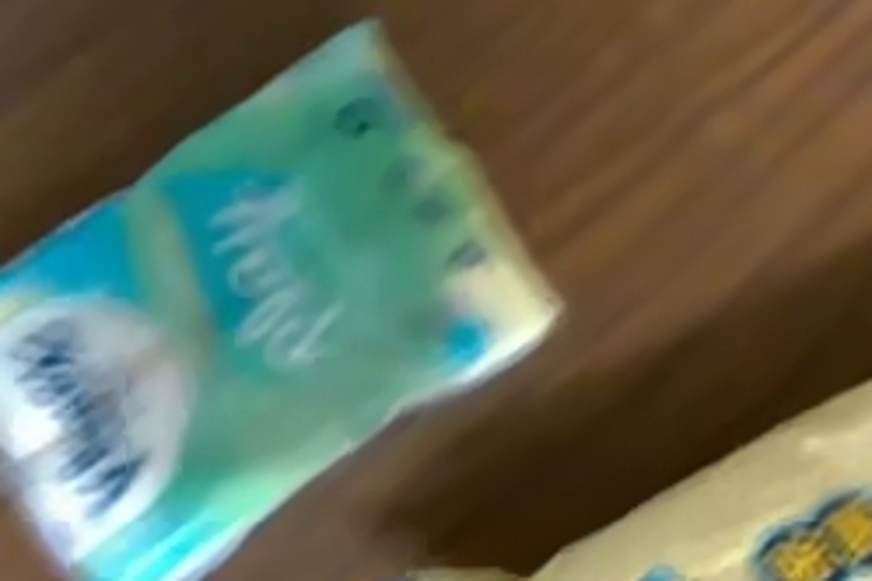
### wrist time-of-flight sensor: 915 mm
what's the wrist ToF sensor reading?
The wrist time-of-flight sensor reads 915 mm.

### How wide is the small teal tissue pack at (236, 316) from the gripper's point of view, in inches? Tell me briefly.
The breadth of the small teal tissue pack at (236, 316) is about 1.8 inches.

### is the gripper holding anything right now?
No gripper is visible in the photo, and nothing is seen being held.

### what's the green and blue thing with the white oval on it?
It looks like a small soft plastic packet with printed lettering.

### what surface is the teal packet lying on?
a brown wooden surface

